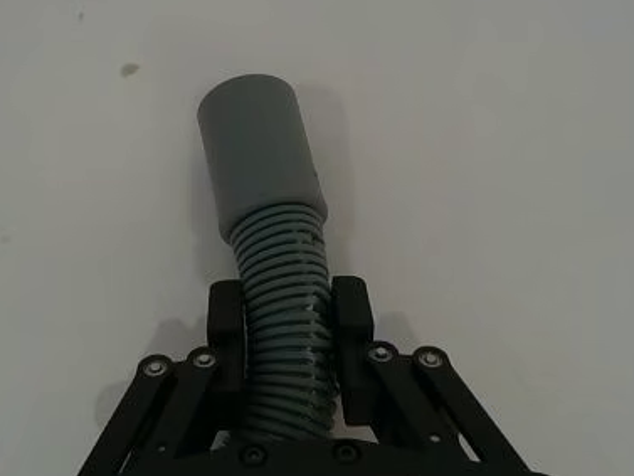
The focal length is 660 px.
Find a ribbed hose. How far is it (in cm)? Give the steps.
Position in the image: (280, 246)
Opposite edges: (246, 323), (327, 320)
Size in pixels = √((327 − 246)² + (323 − 320)²) = 81 px
True size ≈ 2.0 cm
Distance = focal length × true size ÷ size in pixels = 660 × 2.0 ÷ 81 = 16.3 cm
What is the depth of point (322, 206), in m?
0.176
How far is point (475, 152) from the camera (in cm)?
20.5
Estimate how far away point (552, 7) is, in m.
0.226
